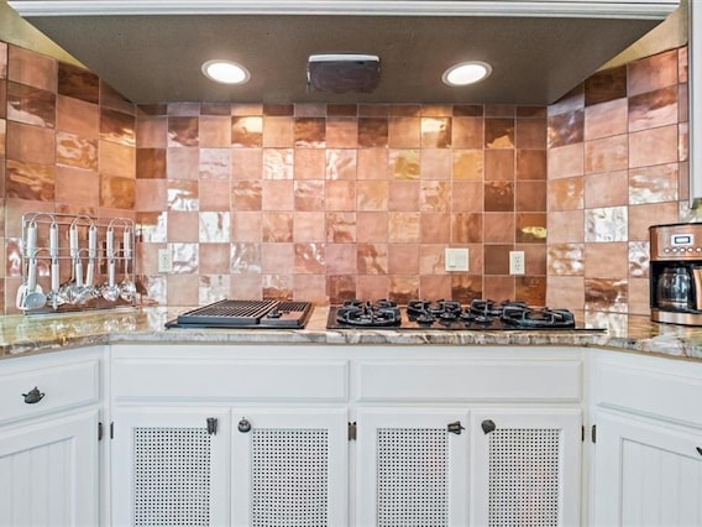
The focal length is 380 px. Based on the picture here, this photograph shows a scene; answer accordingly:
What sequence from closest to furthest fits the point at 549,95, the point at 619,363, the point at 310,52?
the point at 619,363, the point at 310,52, the point at 549,95

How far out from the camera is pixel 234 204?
1818 mm

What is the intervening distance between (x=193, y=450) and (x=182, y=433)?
6 cm

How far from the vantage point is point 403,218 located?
6.04ft

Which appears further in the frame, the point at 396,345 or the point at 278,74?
the point at 278,74

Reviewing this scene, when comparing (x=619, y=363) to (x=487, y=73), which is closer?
(x=619, y=363)

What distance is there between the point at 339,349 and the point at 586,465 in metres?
0.83

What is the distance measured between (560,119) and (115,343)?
2049mm

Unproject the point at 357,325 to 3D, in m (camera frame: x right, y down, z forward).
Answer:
(0.02, 0.20, 1.22)

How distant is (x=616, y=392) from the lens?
3.75ft

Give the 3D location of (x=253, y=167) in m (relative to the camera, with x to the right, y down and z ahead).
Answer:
(-0.47, -0.46, 1.82)

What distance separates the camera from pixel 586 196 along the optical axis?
5.78ft

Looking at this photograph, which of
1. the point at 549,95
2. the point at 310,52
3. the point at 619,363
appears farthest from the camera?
the point at 549,95

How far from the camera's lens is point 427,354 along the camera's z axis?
1179 millimetres

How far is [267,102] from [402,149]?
26.8 inches

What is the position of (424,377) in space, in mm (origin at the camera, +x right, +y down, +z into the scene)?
(222, 349, 1176)

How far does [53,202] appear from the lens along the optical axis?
155 centimetres

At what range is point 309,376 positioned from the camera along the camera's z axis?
1163 mm

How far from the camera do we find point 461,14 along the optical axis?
1223 millimetres

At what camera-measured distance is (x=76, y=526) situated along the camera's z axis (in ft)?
3.63

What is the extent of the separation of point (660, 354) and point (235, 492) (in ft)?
4.21

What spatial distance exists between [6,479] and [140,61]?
4.69 ft

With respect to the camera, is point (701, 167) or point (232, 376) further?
point (701, 167)
